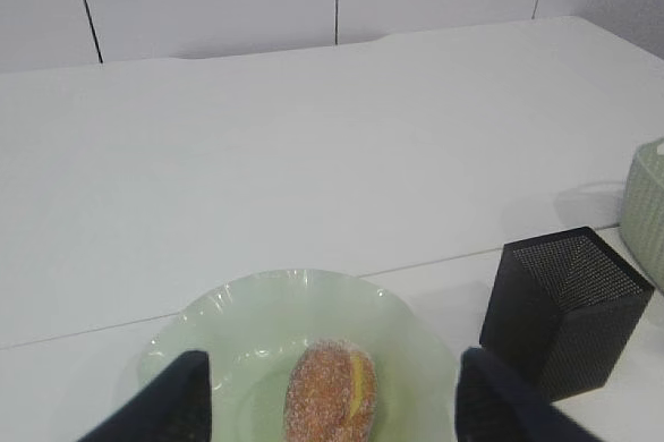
Query: For the gripper to line itself up with the plate at (256, 323), does it need to move left or right?
Result: Left.
Query: If the gripper's fingertips can travel only 200 millimetres, is the bread within reach?
Result: No.
Query: gripper goes 100 millimetres forward, fingertips short of the plate at (256, 323)?
Result: Yes.
